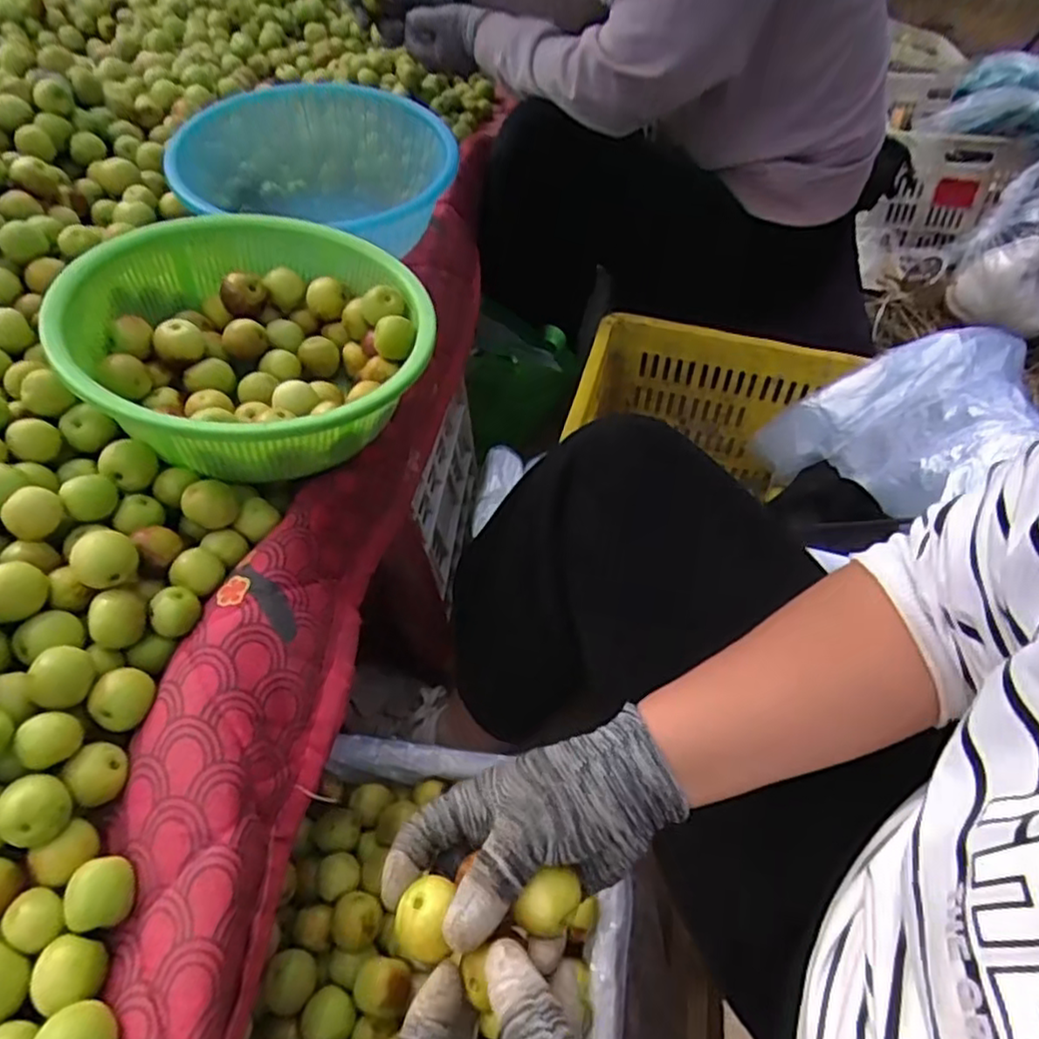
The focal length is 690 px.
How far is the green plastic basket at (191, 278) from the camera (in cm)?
56.4
